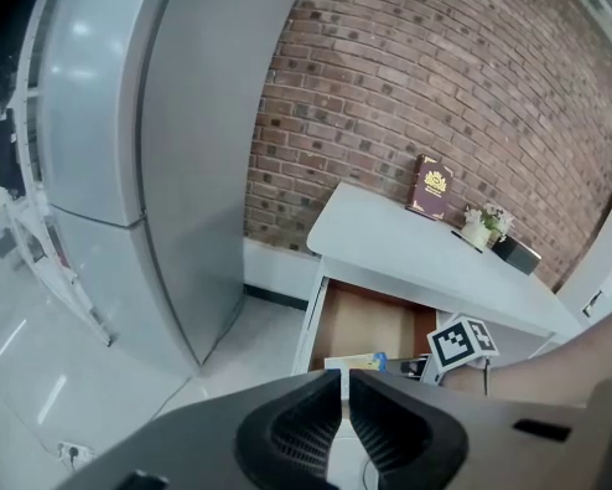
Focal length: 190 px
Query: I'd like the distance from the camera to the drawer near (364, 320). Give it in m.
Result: 0.434
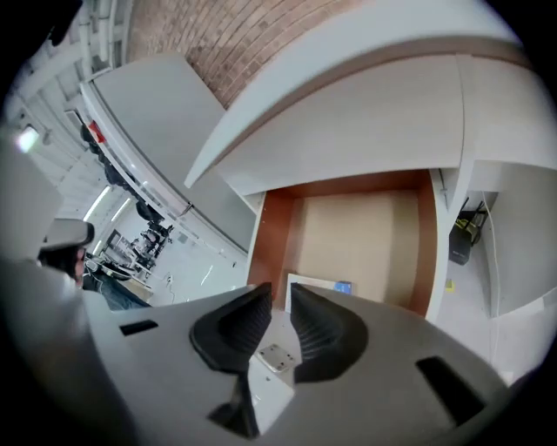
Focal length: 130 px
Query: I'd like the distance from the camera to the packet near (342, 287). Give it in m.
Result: 0.206
